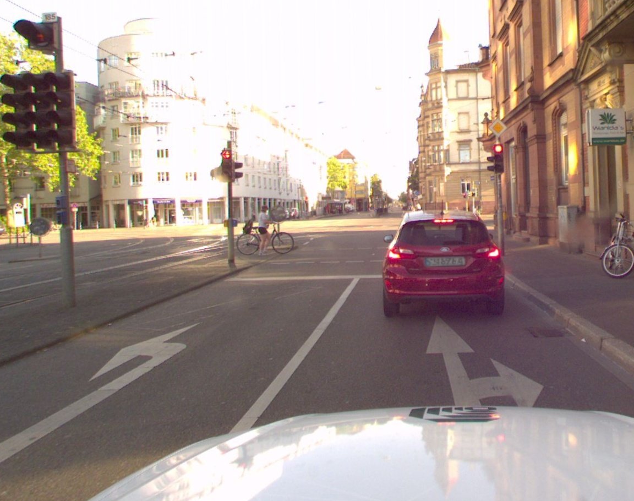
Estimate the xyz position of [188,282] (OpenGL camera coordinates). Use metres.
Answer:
(-2.35, -0.58, -11.55)

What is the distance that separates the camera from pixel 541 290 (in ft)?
27.1

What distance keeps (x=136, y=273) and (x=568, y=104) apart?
1198 cm

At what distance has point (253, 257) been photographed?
17.3 meters

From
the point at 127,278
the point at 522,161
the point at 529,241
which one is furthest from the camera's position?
the point at 522,161

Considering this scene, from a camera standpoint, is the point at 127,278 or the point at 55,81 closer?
the point at 55,81

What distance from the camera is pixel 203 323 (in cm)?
787

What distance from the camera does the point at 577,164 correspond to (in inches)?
510

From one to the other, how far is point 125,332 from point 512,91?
1671cm

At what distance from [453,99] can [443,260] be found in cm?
6014

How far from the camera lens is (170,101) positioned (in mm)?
69293

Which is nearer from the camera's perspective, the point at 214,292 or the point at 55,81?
the point at 55,81

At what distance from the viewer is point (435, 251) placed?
22.7 feet

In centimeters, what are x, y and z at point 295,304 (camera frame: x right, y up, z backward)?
(-23, -83, -892)

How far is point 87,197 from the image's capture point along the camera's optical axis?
7897 centimetres

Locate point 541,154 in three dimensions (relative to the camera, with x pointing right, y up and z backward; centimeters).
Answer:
(730, 305, -1600)

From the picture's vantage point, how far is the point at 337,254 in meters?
17.5

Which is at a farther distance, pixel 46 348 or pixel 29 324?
pixel 29 324

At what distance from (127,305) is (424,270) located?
15.6 ft

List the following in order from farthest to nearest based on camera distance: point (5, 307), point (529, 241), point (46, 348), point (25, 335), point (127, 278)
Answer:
point (529, 241) > point (127, 278) > point (5, 307) > point (25, 335) > point (46, 348)

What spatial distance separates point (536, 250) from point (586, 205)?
8.49 feet

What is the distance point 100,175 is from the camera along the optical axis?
74458mm

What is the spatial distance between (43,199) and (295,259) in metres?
72.2
